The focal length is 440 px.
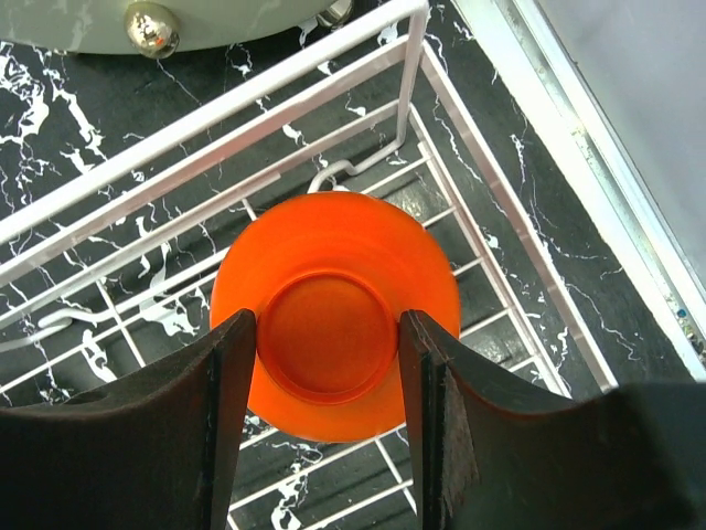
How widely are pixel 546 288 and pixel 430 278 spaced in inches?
4.20

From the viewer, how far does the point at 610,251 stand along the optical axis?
0.784ft

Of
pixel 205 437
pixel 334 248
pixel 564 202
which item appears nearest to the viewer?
pixel 205 437

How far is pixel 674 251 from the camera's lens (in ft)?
0.829

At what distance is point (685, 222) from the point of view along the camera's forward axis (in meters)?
0.245

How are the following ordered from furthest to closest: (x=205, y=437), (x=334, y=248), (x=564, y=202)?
1. (x=564, y=202)
2. (x=334, y=248)
3. (x=205, y=437)

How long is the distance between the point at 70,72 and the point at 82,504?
0.280 metres

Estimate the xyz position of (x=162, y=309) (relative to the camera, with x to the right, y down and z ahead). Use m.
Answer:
(-0.114, 0.024, 0.257)

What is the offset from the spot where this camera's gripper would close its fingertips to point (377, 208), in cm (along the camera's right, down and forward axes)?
(1.8, -4.1, 2.5)

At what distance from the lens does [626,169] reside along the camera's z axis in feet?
0.816

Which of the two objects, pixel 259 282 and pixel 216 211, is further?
pixel 216 211

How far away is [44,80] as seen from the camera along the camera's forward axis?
0.837 ft

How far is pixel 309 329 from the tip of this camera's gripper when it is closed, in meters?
0.009

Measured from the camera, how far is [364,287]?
0.149m

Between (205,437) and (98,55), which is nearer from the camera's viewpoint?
(205,437)

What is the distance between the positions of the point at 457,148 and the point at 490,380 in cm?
18.4

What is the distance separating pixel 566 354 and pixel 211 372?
0.212 m

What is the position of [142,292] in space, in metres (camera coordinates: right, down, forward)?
(-0.126, 0.014, 0.257)

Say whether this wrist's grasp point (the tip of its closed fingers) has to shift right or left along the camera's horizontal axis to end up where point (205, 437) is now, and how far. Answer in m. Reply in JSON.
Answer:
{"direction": "left", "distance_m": 0.024}

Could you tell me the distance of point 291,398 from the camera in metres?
0.163

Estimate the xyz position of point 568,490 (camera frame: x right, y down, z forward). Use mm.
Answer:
(25, 26, 50)

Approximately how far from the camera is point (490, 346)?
9.69 inches

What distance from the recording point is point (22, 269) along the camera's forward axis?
156 millimetres

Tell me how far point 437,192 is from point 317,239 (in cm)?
10.4

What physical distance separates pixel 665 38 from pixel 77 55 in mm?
313

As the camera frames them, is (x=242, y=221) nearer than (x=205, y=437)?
No

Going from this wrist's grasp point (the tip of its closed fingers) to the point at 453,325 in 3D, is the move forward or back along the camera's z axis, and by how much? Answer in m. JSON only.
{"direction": "forward", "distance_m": 0.019}
